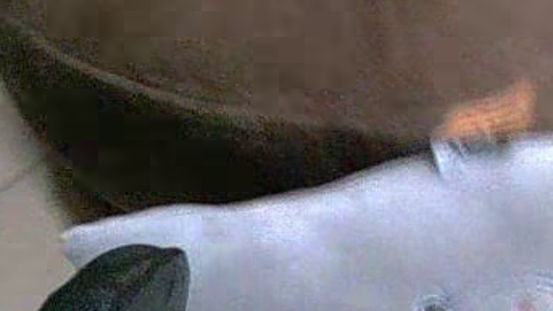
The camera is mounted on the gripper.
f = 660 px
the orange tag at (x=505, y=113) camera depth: 353 millimetres
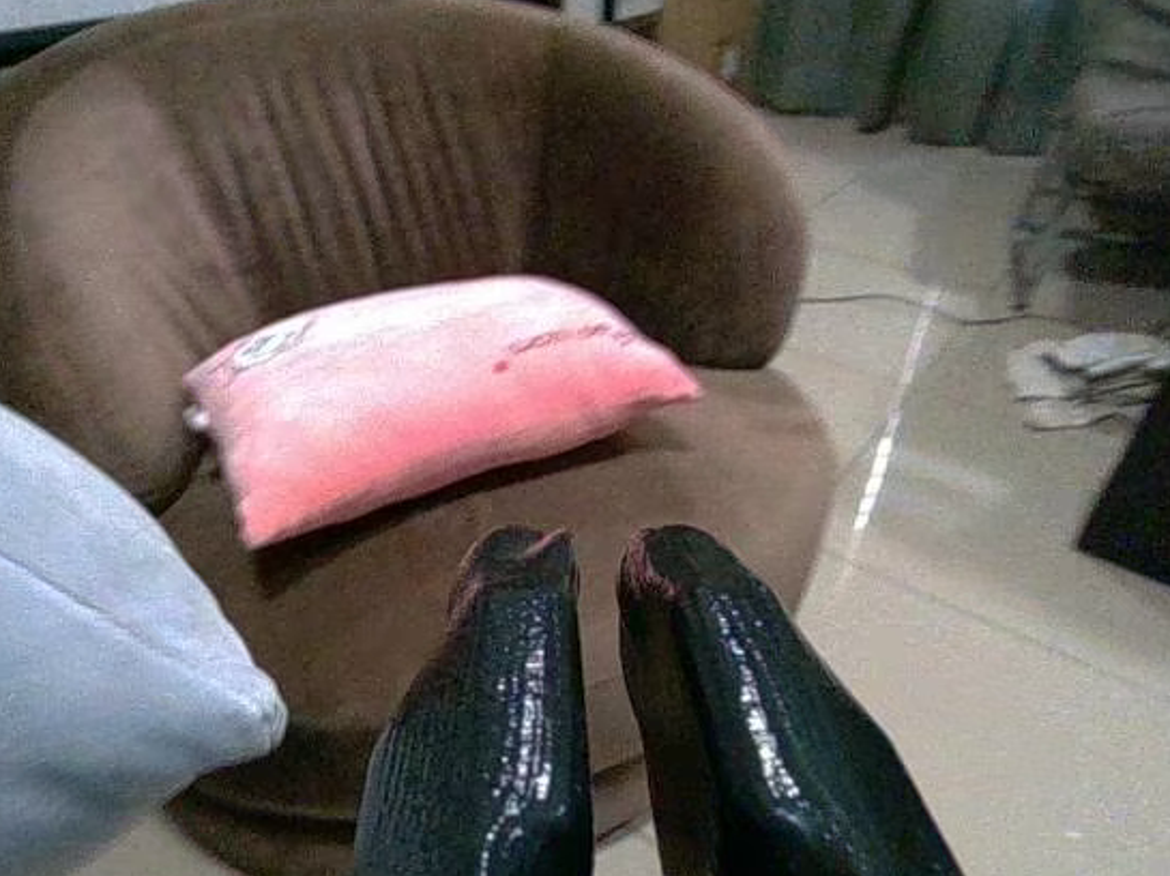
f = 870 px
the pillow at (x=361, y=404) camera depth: 675 millimetres
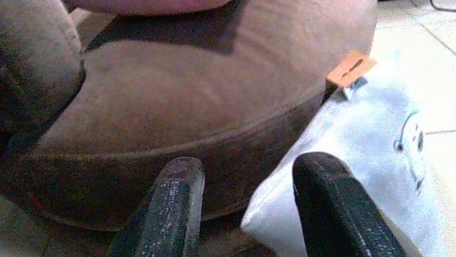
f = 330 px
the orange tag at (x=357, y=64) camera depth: 375 millimetres
